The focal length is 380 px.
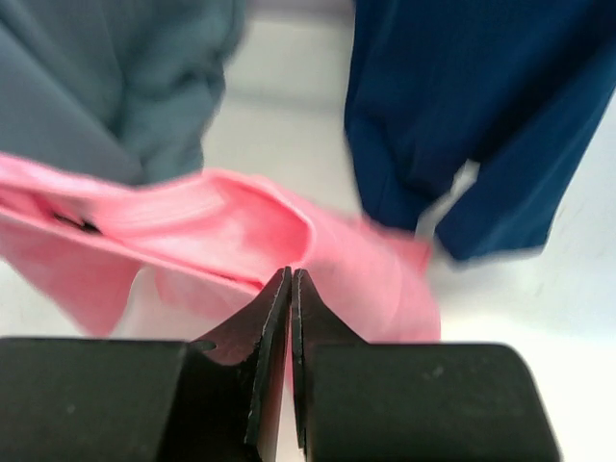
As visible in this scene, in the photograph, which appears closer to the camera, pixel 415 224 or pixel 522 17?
pixel 522 17

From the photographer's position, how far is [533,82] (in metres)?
0.215

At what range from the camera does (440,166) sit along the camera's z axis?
356 mm

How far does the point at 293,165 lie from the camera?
481 mm

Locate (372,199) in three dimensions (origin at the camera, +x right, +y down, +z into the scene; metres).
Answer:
(0.072, -0.042, 0.427)

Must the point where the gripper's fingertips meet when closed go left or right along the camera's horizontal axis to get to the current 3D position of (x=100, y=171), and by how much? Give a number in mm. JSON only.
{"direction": "left", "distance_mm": 217}

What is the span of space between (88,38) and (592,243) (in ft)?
2.011

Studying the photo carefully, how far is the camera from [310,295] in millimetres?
111

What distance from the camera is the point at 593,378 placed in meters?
0.359

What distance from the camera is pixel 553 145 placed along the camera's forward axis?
223 mm

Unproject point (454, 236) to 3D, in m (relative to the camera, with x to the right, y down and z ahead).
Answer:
(0.115, 0.000, 0.296)

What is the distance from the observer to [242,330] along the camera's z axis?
8.5 cm

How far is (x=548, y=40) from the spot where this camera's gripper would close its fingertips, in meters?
0.186

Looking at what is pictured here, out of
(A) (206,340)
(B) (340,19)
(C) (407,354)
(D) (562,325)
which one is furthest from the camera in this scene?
(B) (340,19)

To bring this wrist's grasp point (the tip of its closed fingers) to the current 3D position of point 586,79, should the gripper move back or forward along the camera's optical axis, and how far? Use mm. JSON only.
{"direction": "forward", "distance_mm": 40}

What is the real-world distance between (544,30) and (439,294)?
0.877ft

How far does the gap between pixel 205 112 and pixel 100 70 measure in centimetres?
13.4

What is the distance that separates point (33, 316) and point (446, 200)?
1.620 ft

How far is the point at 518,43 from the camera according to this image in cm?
21.2

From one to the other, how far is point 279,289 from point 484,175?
202mm

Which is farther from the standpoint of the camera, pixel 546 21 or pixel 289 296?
pixel 546 21

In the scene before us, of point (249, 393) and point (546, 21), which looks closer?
point (249, 393)

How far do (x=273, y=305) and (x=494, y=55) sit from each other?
0.224 m

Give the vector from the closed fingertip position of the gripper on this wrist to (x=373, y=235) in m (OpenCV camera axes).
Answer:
(0.079, -0.018, 0.272)

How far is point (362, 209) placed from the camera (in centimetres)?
44.5

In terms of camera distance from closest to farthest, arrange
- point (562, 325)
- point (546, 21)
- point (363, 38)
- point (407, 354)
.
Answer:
point (407, 354)
point (546, 21)
point (562, 325)
point (363, 38)

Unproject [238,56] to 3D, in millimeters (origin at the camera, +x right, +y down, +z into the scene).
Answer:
(-106, -273, 566)
